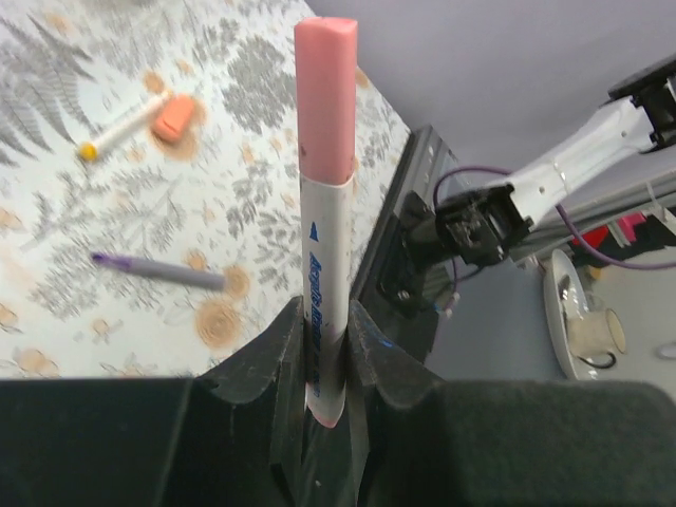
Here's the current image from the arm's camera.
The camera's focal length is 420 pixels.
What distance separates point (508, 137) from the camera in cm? 71.0 cm
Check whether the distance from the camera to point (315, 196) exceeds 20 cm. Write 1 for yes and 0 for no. 0
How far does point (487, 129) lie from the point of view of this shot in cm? 71.2 cm
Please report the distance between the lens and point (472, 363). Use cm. 58.5 cm
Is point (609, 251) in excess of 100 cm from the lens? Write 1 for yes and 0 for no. 1
